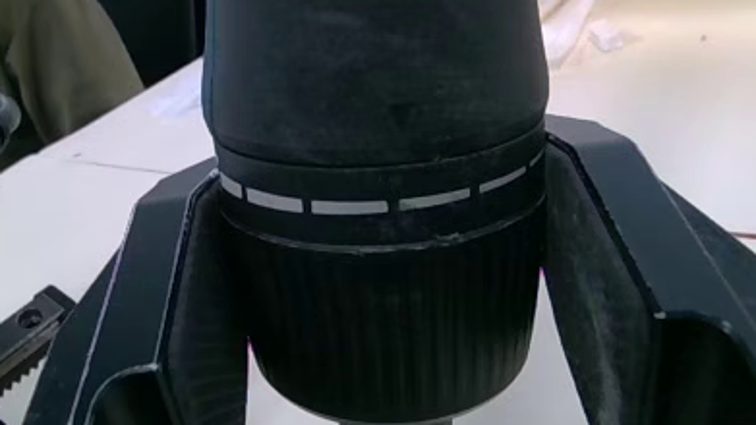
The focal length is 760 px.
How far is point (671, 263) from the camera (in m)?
0.063
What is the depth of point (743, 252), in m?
0.066
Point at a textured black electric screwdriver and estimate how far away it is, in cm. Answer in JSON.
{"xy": [376, 68], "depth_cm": 7.1}
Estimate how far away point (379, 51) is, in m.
0.071
